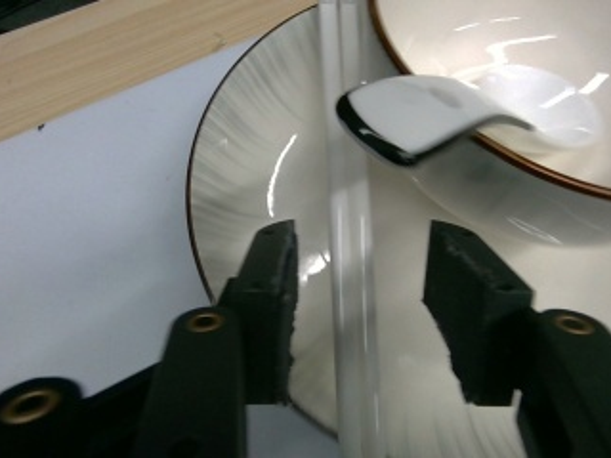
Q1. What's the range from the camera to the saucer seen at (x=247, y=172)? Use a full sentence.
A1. In this image, the depth of the saucer seen at (x=247, y=172) is roughly 149 millimeters.

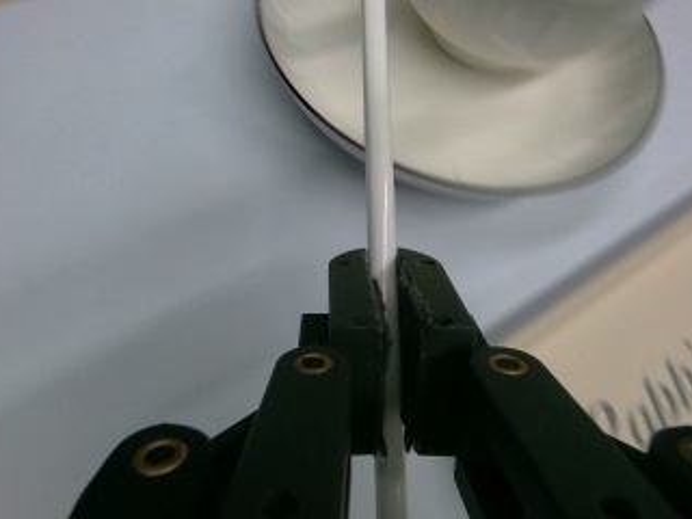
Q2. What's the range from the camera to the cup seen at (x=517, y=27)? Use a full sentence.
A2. In this image, the depth of the cup seen at (x=517, y=27) is roughly 169 millimeters.

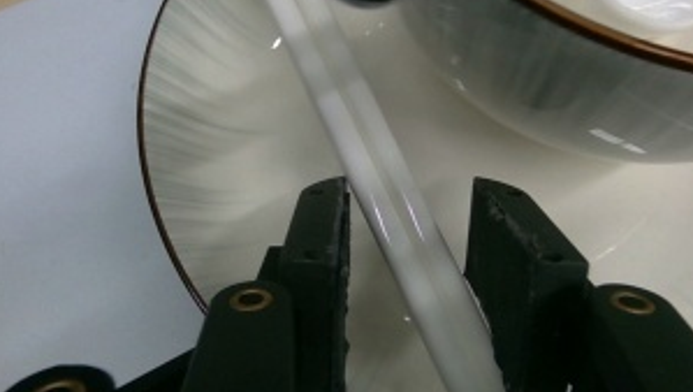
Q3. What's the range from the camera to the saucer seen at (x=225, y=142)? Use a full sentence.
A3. In this image, the depth of the saucer seen at (x=225, y=142) is roughly 130 millimeters.

